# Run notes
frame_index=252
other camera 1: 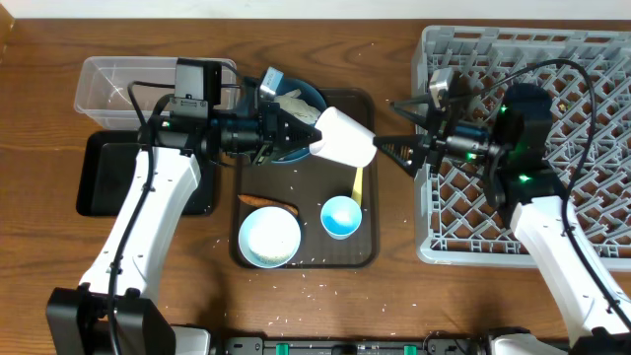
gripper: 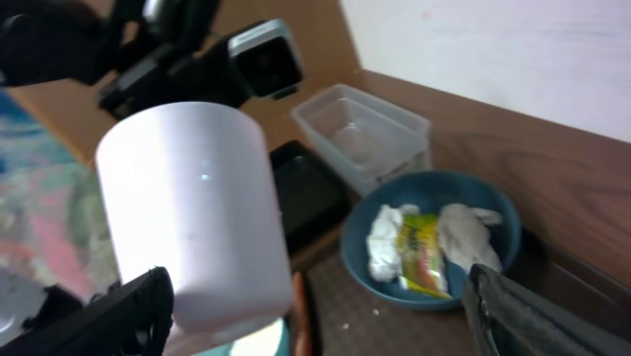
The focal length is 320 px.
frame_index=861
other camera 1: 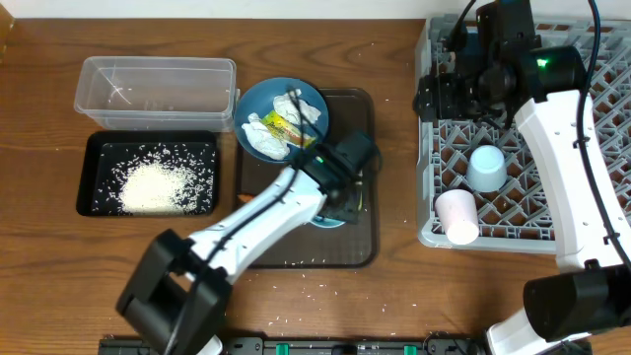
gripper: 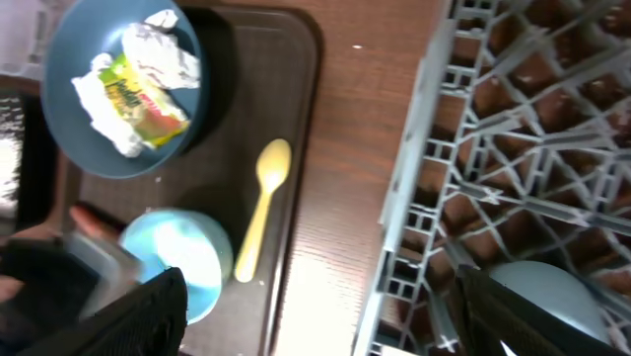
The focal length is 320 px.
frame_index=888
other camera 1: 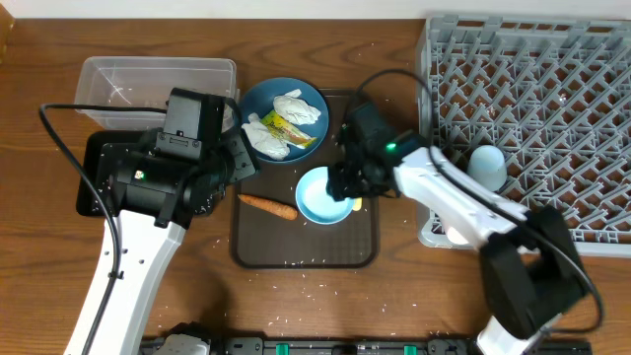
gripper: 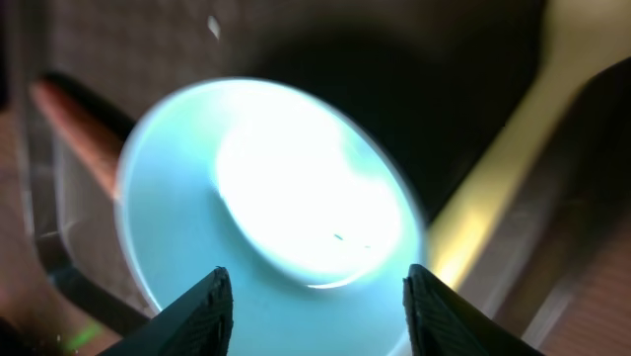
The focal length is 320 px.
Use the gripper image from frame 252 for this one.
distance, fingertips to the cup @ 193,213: 0.06 m
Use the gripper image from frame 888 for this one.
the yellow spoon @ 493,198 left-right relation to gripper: right
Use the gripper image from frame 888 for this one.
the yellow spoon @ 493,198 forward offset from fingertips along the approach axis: 0.04 m
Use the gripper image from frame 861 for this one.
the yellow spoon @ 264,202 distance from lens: 0.34 m
